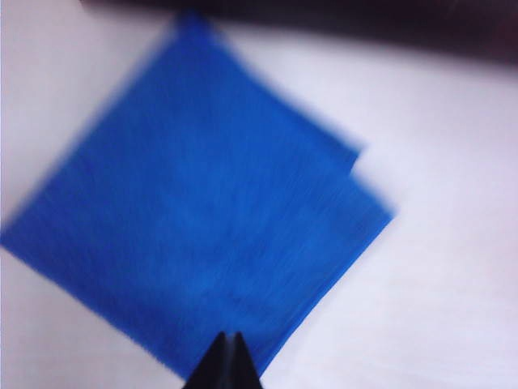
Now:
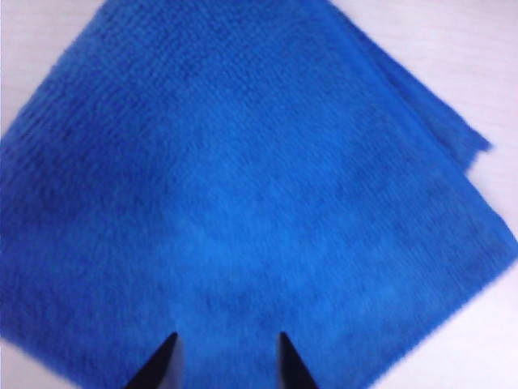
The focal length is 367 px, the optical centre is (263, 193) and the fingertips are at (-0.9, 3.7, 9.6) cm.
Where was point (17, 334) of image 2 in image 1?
[63, 278]
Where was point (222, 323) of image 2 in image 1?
[203, 267]
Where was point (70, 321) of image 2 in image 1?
[100, 270]
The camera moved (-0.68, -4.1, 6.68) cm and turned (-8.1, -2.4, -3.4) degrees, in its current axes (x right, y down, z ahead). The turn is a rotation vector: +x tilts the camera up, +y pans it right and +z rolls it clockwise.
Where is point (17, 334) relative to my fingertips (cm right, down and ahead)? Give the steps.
Match in image 1: (63, 278)
Lens distortion: small
Corrected for the turn = (63, 278) rotated by (8.1, 2.4, 3.4) degrees = (83, 213)
Parallax in y = 213 - 334 = -121 px
Pixels from centre = 213 - 193 = 20 px
Depth = (focal length × move down - pixels from centre × move ahead) / parallax = (367 × (-4.1) - 20 × 6.68) / (-121) = (-1504.7 - 133.6) / (-121) = -1638.3 / (-121) = 13.5 cm
Right of the camera = (x - centre x) × depth / focal length = (17 - 263) × 13.5 / 367 = -9.0 cm
Down from the camera = (y - centre y) × depth / focal length = (334 - 193) × 13.5 / 367 = 5.2 cm
From the fingertips = (right, down, depth) - fingertips = (-9.0, 5.2, 13.5) - (-0.9, 3.7, 9.6) = (-8.1, 1.5, 3.9) cm
Between the fingers? no
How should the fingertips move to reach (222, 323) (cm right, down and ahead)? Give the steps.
Match in image 1: (203, 267)
Lens distortion: small
Corrected for the turn = (203, 267) rotated by (8.1, 2.4, 3.4) degrees = (217, 211)
Parallax in y = 211 - 323 = -112 px
Pixels from centre = 211 - 193 = 18 px
Depth = (focal length × move down - pixels from centre × move ahead) / parallax = (367 × (-4.1) - 18 × 6.68) / (-112) = (-1504.7 - 120.24) / (-112) = -1624.94 / (-112) = 14.5 cm
Right of the camera = (x - centre x) × depth / focal length = (222 - 263) × 14.5 / 367 = -1.6 cm
Down from the camera = (y - centre y) × depth / focal length = (323 - 193) × 14.5 / 367 = 5.1 cm
From the fingertips = (right, down, depth) - fingertips = (-1.6, 5.1, 14.5) - (-0.9, 3.7, 9.6) = (-0.7, 1.4, 4.9) cm
Between the fingers? no
